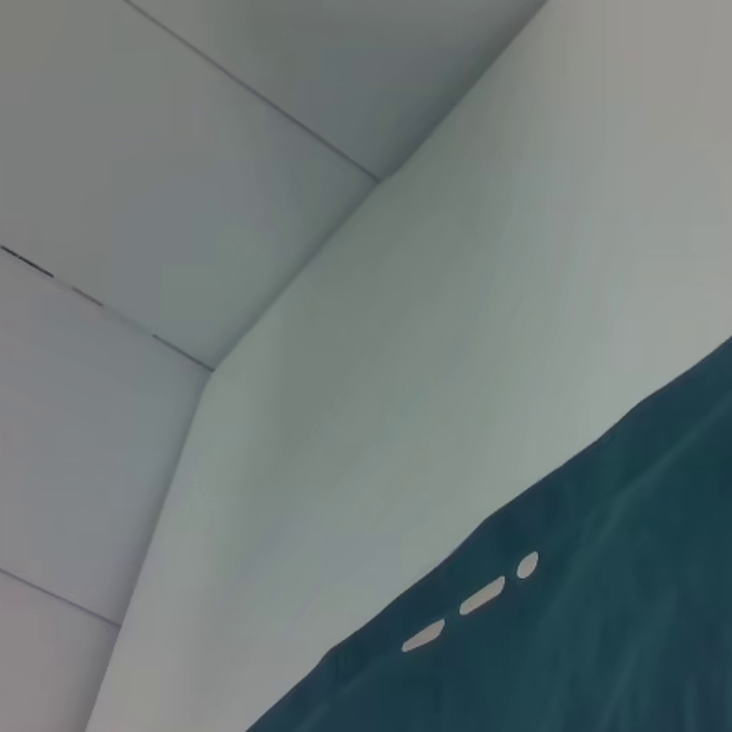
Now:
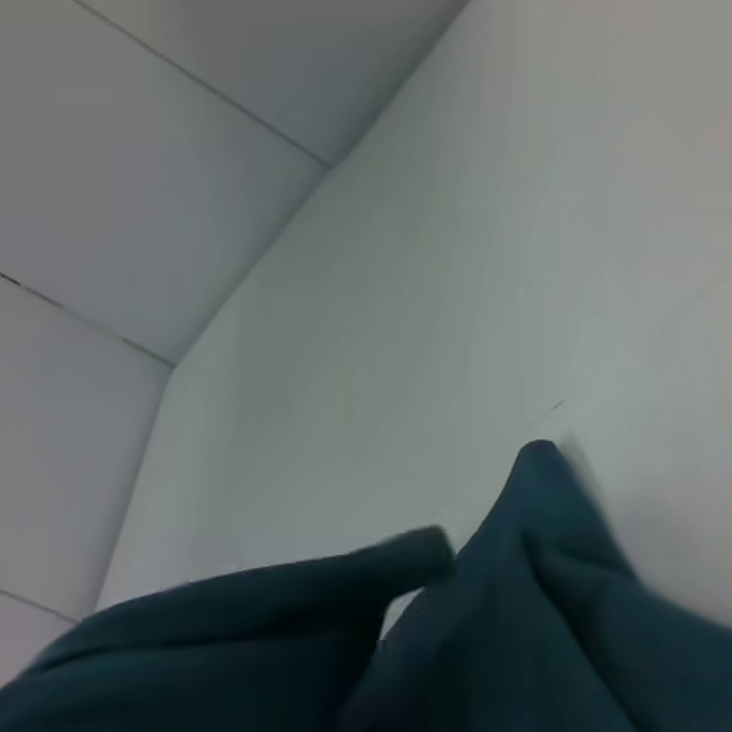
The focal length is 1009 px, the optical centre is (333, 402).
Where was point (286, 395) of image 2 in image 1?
[328, 409]
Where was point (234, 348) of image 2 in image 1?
[274, 356]
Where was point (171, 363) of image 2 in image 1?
[209, 367]
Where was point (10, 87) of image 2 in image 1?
[66, 89]
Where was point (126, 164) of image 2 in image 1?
[175, 169]
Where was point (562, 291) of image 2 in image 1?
[622, 330]
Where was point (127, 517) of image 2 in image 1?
[160, 518]
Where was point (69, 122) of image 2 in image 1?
[122, 126]
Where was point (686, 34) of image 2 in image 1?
out of view
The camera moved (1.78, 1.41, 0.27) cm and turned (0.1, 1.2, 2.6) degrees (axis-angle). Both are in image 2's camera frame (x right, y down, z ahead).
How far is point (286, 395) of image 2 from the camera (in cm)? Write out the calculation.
In image 1: (328, 409)
Lens distortion: small
Without the rotation = (328, 409) rotated by (-0.1, -1.2, -2.6) degrees = (307, 411)
Shift in x = 307 - 286 = 21 px
Pixels from centre = 307 - 333 = -26 px
Depth = (focal length × move right - pixels from centre × move ahead) / shift = (1009 × 1.78 - (-26) × 0.27) / 21 = (1796.02 - (-7.02)) / 21 = 1803.04 / 21 = 85.9 cm
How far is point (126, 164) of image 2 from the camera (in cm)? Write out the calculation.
In image 1: (175, 169)
Lens distortion: small
Without the rotation = (175, 169) rotated by (-0.1, -1.2, -2.6) degrees = (143, 178)
Shift in x = 143 - 126 = 17 px
Pixels from centre = 143 - 333 = -190 px
Depth = (focal length × move right - pixels from centre × move ahead) / shift = (1009 × 1.78 - (-190) × 0.27) / 17 = (1796.02 - (-51.3)) / 17 = 1847.32 / 17 = 108.7 cm
